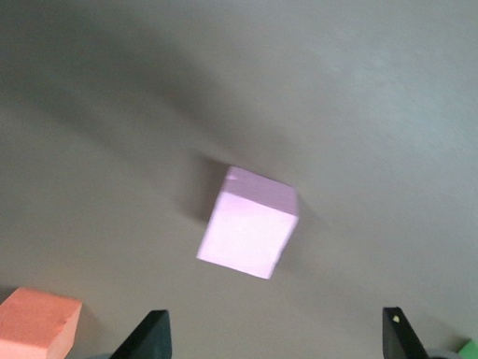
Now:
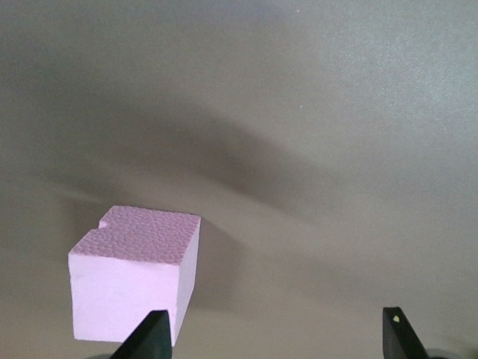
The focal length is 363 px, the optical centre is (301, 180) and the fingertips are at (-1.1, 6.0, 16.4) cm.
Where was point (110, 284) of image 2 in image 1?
[242, 220]
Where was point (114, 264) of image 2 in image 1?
[250, 205]
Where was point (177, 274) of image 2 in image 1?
[290, 222]
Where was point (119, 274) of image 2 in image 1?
[251, 214]
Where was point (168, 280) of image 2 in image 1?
[281, 226]
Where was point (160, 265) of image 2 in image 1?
[280, 213]
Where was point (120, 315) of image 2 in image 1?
[239, 246]
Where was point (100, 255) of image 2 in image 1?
[242, 197]
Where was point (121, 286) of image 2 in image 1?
[249, 223]
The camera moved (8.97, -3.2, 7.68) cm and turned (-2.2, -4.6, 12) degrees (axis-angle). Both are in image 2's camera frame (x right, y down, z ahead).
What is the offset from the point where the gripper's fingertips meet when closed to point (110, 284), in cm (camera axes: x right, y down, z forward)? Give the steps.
Match in image 1: (242, 220)
Lens distortion: small
Corrected for the turn = (242, 220) rotated by (2.2, 4.6, -12) degrees = (280, 214)
Parallax in x = 280 - 110 = 170 px
Pixels from centre = 280 - 301 = -21 px
Depth = (focal length * move right - pixels from centre * move ahead) / parallax = (363 * 8.97 - (-21) * 7.68) / 170 = (3256.11 - (-161.28)) / 170 = 3417.39 / 170 = 20.1 cm
Right of the camera = (x - centre x) * depth / focal length = (110 - 301) * 20.1 / 363 = -10.6 cm
Down from the camera = (y - centre y) * depth / focal length = (284 - 180) * 20.1 / 363 = 5.8 cm
From the fingertips = (right, down, depth) - fingertips = (-10.6, 5.8, 20.1) - (-1.1, 6.0, 16.4) = (-9.5, -0.2, 3.7) cm
Is that point where the fingertips would close? no
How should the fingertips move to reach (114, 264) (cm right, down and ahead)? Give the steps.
Match in image 1: (250, 205)
Lens distortion: small
Corrected for the turn = (250, 205) rotated by (2.2, 4.6, -12) degrees = (284, 198)
Parallax in x = 284 - 114 = 170 px
Pixels from centre = 284 - 301 = -17 px
Depth = (focal length * move right - pixels from centre * move ahead) / parallax = (363 * 8.97 - (-17) * 7.68) / 170 = (3256.11 - (-130.56)) / 170 = 3386.67 / 170 = 19.9 cm
Right of the camera = (x - centre x) * depth / focal length = (114 - 301) * 19.9 / 363 = -10.3 cm
Down from the camera = (y - centre y) * depth / focal length = (264 - 180) * 19.9 / 363 = 4.6 cm
From the fingertips = (right, down, depth) - fingertips = (-10.3, 4.6, 19.9) - (-1.1, 6.0, 16.4) = (-9.2, -1.4, 3.5) cm
Is that point where the fingertips would close? no
